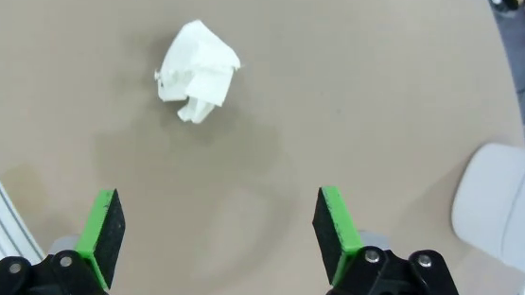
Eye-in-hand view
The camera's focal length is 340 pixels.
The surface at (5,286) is 21.6 centimeters above the tabletop.
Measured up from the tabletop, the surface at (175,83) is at 2.3 centimeters.
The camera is 29.7 centimeters above the tabletop.
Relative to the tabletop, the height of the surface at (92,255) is 19.7 centimeters.
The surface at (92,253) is 19.7 centimeters above the tabletop.
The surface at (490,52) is 0.0 centimeters above the tabletop.
